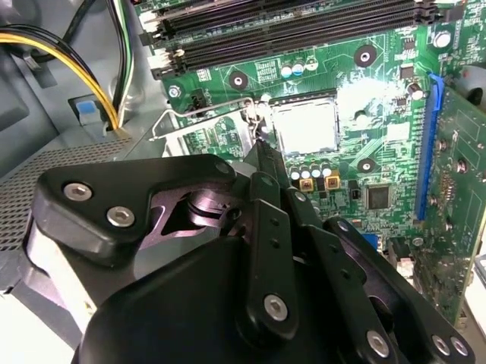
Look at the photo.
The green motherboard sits 0.187 meters from the camera.
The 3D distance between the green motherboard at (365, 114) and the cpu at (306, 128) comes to 0.037 meters.
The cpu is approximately 0.038 meters in width.
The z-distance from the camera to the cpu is 0.193 meters.
